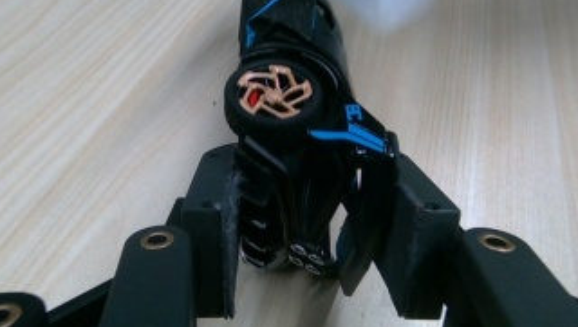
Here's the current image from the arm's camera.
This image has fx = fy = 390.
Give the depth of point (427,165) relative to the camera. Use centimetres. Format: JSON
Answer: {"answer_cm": 15.9}
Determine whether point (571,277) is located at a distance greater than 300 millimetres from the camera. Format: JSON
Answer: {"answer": false}
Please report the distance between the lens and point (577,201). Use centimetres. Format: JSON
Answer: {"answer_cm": 15.3}
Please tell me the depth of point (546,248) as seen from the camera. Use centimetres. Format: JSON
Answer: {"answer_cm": 14.1}
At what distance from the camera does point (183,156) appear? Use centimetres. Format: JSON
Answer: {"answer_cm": 15.3}
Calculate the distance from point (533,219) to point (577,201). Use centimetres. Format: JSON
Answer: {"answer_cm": 2.1}
